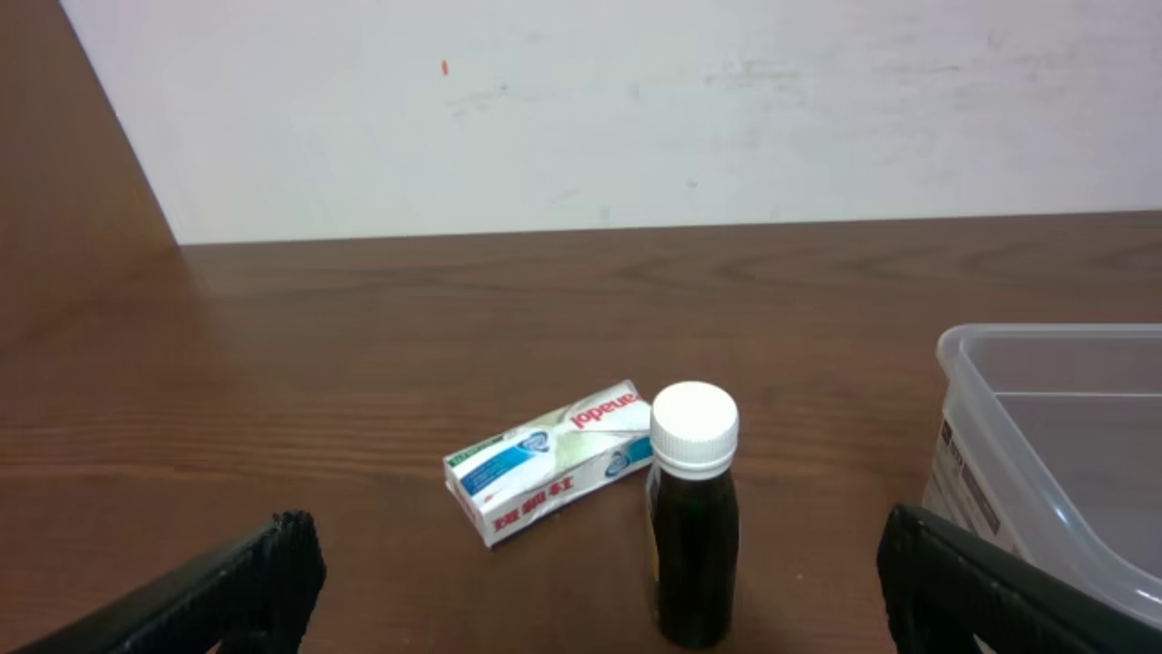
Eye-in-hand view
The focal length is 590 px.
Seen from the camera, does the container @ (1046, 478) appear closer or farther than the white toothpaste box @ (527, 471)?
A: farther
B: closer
B
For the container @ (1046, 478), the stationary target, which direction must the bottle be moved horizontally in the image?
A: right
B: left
A
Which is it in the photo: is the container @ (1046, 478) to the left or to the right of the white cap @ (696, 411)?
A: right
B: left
A
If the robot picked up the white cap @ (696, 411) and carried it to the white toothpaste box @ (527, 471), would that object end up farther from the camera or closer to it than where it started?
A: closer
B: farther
B
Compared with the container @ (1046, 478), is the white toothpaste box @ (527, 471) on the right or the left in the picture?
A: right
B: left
B
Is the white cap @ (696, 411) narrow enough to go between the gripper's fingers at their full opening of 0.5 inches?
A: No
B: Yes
A
